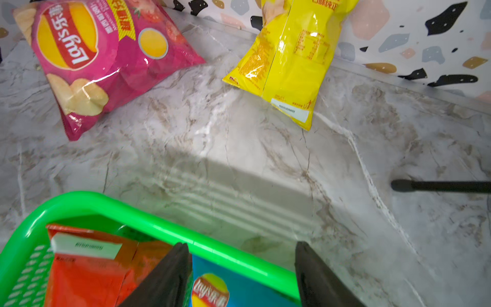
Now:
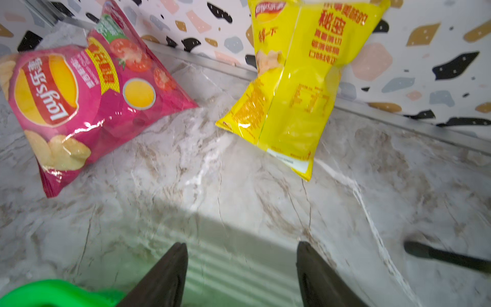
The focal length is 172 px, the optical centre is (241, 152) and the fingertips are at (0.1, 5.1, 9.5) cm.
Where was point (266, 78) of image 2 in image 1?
[272, 26]
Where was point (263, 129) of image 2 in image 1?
[268, 78]
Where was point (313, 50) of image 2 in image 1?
out of view
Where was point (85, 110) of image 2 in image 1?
[104, 55]
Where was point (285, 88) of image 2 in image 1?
[289, 35]
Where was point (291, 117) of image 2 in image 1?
[294, 64]
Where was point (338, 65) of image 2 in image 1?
[338, 14]
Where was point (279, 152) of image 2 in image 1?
[282, 101]
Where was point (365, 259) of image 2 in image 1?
[356, 195]
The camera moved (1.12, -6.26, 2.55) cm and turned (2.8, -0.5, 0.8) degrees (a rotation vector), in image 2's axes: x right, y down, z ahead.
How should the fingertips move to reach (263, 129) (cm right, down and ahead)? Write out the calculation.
In image 1: (268, 78)
Lens distortion: small, but non-square pixels can throw off triangulation
Depth by eye ≈ 23.8 cm
Right of the camera ≈ 3.0 cm
Down from the camera ≈ -3.0 cm
From the fingertips = (right, down, depth) - fingertips = (3.0, -3.0, 23.8) - (0.1, 5.1, 9.5) = (2.9, -8.1, 14.3) cm
Between the fingers? no
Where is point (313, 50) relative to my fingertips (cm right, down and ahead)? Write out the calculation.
In image 1: out of view, so can't triangulate
Depth by eye ≈ 19.6 cm
Right of the camera ≈ 8.2 cm
Down from the camera ≈ -10.8 cm
From the fingertips = (right, down, depth) - fingertips = (8.2, -10.8, 19.6) - (0.1, 5.1, 9.5) = (8.1, -15.9, 10.1) cm
Between the fingers? no
